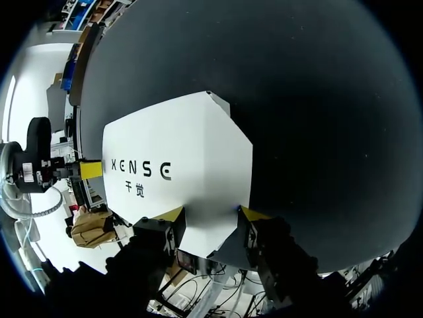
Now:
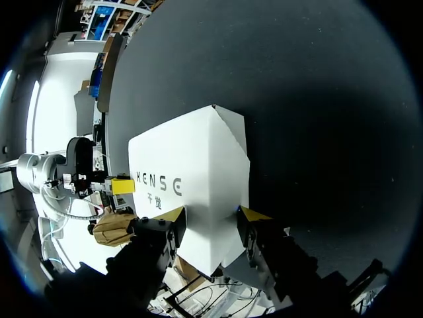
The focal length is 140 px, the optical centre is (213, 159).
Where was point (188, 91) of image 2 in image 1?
[173, 76]
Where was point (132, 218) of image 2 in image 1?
[107, 216]
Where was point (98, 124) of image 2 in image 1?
[70, 119]
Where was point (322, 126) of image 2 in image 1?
[301, 110]
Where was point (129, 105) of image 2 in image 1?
[105, 94]
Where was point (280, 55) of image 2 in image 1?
[266, 49]
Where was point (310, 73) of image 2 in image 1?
[292, 65]
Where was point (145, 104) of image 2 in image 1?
[124, 91]
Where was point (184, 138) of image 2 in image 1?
[174, 117]
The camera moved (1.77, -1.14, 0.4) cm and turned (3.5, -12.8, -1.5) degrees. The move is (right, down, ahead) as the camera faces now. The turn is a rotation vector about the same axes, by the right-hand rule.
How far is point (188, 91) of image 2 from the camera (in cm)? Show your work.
In image 1: (173, 76)
Lens distortion: too large to triangulate
Depth by eye ≈ 16.0 cm
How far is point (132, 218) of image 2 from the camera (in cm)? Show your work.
In image 1: (107, 216)
Lens distortion: too large to triangulate
Depth by eye ≈ 177.7 cm
